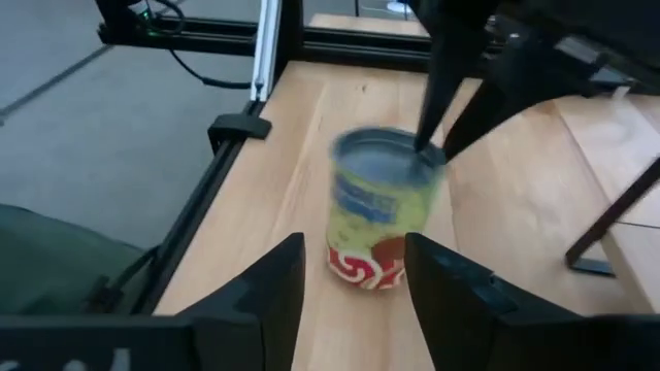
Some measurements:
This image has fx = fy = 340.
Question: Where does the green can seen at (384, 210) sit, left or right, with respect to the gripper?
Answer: right

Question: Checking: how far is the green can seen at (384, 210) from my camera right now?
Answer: approximately 17.7 cm

